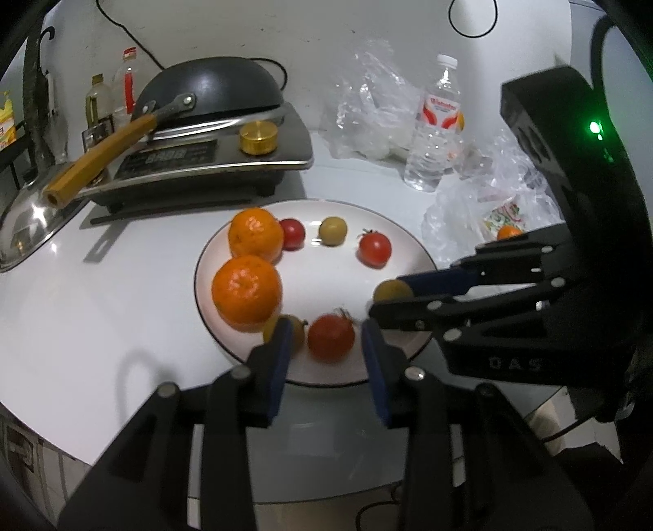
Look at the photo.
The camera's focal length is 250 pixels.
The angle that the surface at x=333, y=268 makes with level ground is 1 deg.
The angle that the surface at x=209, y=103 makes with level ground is 59 deg.
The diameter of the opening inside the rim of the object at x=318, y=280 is 0.164 m.
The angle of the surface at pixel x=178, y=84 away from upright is 45 deg.
